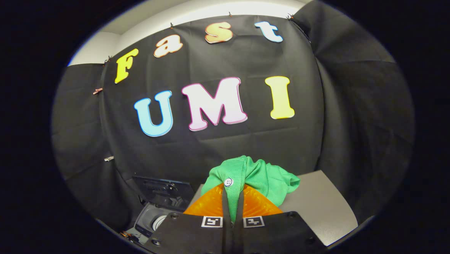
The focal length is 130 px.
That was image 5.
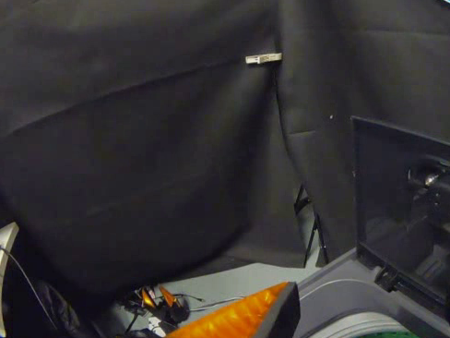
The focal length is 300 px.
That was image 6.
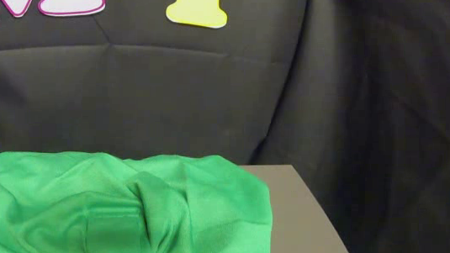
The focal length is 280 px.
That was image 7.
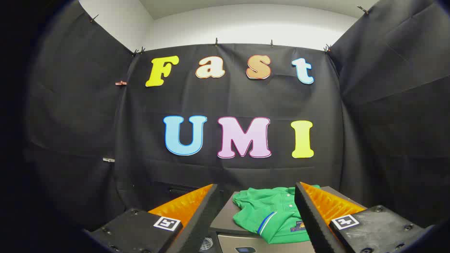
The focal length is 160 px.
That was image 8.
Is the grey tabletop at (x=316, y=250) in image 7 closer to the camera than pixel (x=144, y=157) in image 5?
Yes

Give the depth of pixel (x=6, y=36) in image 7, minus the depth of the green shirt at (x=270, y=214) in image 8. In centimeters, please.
10.7 cm

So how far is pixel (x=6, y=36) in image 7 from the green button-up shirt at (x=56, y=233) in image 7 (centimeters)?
Around 57.0 cm

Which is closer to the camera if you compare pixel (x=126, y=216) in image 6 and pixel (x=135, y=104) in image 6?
Pixel (x=135, y=104) in image 6

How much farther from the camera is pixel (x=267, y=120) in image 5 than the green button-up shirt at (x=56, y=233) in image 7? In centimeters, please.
59.1 cm

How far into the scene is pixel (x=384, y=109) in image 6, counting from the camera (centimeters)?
Around 63.7 cm

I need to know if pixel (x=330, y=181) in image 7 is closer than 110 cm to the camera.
Yes

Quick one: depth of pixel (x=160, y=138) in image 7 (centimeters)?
Around 73.2 cm

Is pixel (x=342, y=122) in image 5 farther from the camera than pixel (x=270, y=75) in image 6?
No

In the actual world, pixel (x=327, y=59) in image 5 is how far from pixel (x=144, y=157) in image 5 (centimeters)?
Around 150.2 cm

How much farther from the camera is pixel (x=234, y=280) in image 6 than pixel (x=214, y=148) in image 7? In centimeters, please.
56.7 cm

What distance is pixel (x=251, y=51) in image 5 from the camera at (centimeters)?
Around 65.4 cm

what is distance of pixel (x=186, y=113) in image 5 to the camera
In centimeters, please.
Around 75.1 cm

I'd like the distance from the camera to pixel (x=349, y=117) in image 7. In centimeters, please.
Around 69.4 cm

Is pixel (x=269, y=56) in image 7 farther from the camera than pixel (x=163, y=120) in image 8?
No

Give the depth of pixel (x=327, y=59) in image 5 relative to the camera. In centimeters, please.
Around 45.8 cm

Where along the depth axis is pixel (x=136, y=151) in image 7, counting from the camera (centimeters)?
Around 72.4 cm

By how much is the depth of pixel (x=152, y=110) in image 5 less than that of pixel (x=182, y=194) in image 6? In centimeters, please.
28.9 cm

